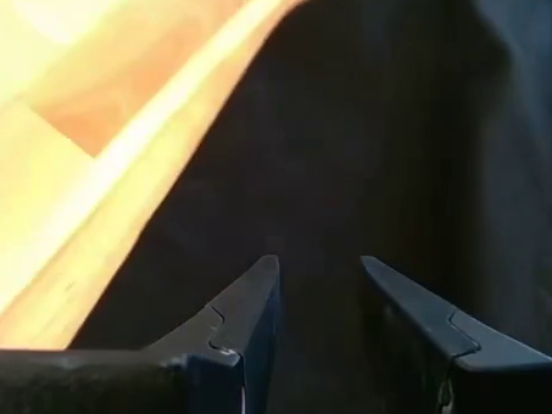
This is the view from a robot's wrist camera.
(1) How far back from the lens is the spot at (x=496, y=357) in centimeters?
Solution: 5.7
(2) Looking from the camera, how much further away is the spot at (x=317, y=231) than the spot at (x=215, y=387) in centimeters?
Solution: 11.7
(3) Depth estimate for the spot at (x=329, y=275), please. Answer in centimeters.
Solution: 16.0
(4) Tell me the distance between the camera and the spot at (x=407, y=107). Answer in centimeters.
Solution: 18.0
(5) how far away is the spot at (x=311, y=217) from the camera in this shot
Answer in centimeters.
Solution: 16.4
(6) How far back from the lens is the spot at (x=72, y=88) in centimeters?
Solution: 17.0
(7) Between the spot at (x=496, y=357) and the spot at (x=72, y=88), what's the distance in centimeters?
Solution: 18.1
